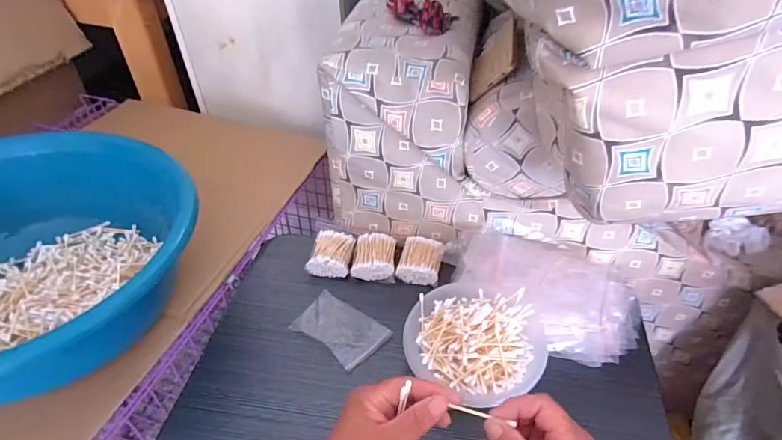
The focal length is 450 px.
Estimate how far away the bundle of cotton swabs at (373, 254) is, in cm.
69.1
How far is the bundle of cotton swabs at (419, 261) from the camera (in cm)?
69.4
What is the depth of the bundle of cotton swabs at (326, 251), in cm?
69.1
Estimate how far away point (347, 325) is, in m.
0.608
